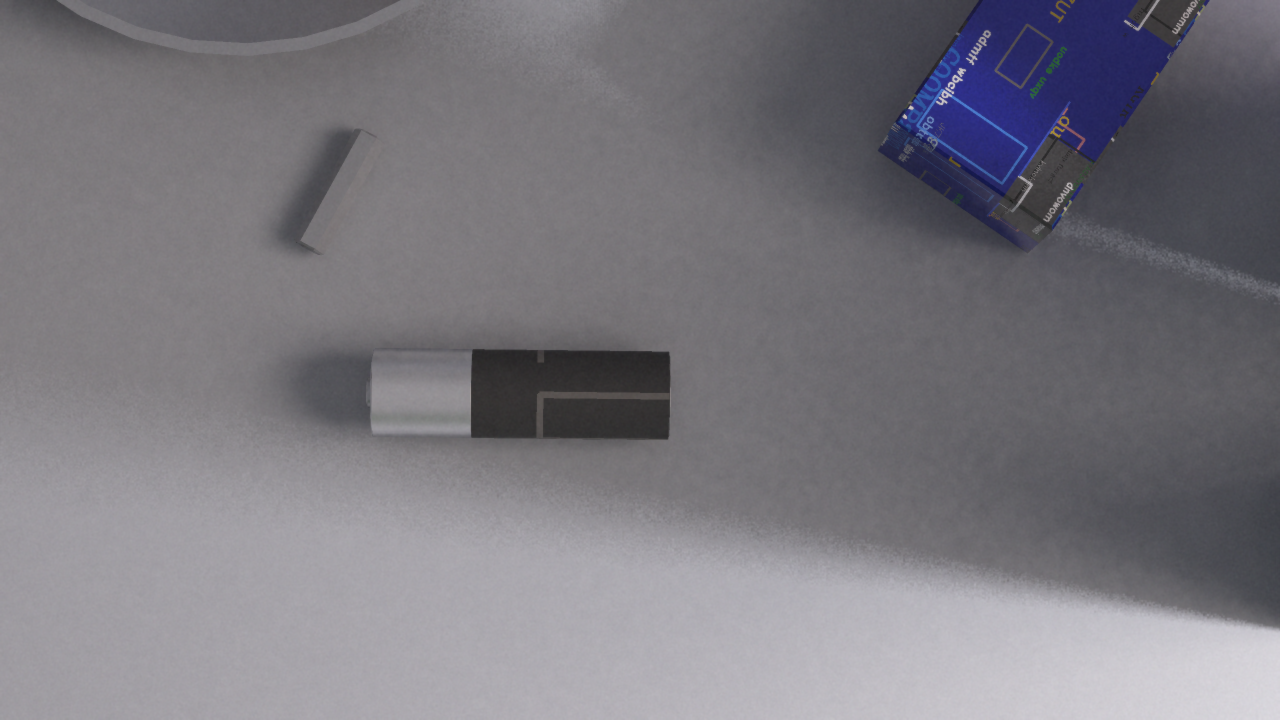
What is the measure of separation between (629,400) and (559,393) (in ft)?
0.054

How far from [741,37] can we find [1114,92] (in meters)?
0.095

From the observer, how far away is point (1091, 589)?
75.3 centimetres

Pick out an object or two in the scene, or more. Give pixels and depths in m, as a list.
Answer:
- battery [519,394]: 0.733 m

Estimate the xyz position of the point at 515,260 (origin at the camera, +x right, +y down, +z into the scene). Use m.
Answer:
(-0.030, -0.024, 0.758)

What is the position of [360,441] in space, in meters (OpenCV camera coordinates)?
(-0.067, 0.019, 0.752)

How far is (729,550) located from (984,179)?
0.108 meters

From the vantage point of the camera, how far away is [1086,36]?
2.380 ft

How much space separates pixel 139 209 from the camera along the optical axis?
0.757 meters

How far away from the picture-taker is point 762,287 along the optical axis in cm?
75.8

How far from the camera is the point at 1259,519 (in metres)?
0.756

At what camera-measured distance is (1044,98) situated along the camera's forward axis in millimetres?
724

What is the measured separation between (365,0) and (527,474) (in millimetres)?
119

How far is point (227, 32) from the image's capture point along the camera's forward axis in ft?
2.427

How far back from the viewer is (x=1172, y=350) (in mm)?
759
